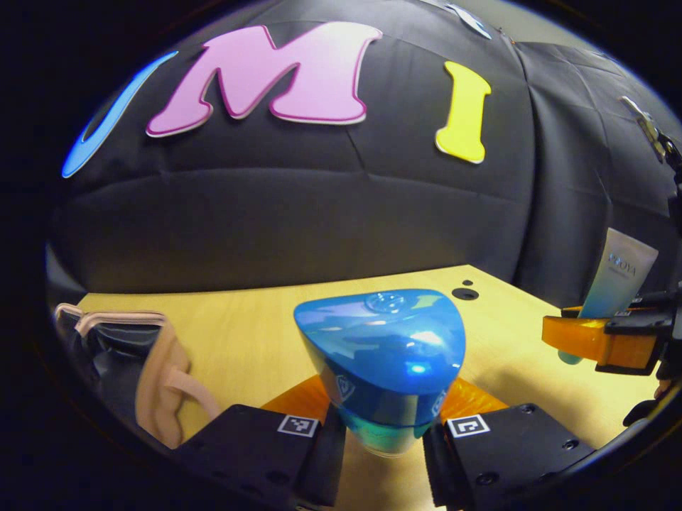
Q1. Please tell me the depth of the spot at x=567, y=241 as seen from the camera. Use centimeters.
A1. 42.9 cm

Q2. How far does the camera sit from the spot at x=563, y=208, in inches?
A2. 16.6 in

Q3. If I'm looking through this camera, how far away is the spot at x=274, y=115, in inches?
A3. 10.9 in

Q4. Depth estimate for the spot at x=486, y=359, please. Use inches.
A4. 9.3 in

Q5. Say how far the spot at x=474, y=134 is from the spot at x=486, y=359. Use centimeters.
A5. 51.1 cm

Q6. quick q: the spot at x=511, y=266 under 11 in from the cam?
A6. No

